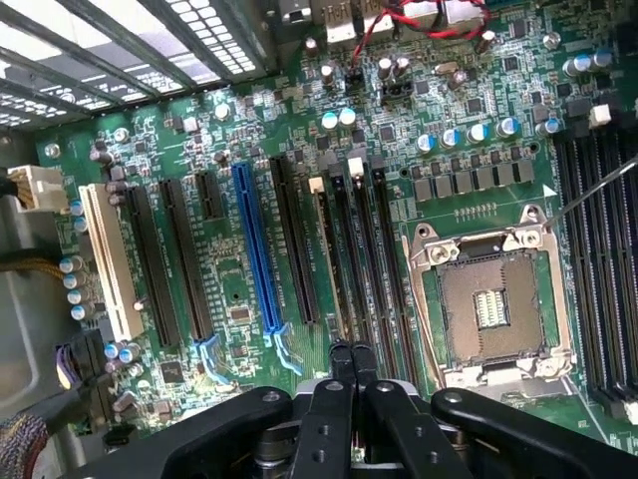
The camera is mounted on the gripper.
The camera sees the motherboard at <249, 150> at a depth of 21 cm.
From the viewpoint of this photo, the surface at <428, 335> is 21 cm away.
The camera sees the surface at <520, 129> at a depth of 20 cm.
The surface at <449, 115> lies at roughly 20 cm from the camera.
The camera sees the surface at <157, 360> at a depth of 23 cm.
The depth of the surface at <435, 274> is 21 cm.
